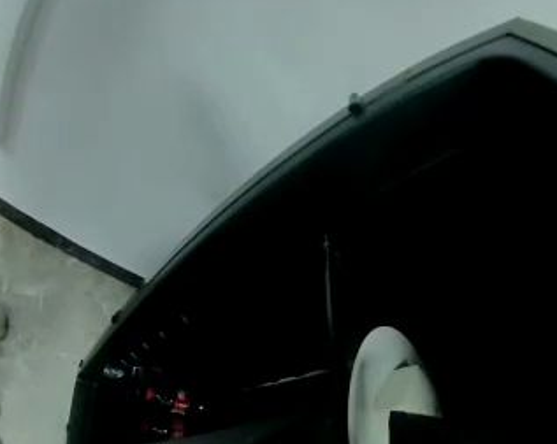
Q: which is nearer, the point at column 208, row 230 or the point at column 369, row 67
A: the point at column 208, row 230
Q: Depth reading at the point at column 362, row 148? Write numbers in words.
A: fourteen centimetres
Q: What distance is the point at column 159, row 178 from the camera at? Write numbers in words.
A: sixty-three centimetres
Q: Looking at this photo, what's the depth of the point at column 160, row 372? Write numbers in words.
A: forty-seven centimetres
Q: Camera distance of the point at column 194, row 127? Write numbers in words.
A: fifty-four centimetres
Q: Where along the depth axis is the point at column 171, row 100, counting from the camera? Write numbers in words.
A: fifty-one centimetres
